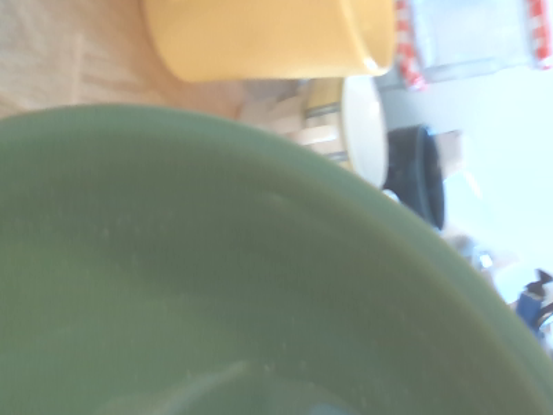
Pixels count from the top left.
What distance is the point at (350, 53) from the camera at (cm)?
39.8 cm
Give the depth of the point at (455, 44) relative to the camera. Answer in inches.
27.1 in
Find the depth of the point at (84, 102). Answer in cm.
38.4 cm
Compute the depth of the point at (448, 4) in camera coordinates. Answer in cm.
67.2 cm
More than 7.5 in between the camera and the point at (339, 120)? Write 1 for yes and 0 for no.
1
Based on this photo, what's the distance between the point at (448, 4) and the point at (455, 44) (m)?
0.035 m
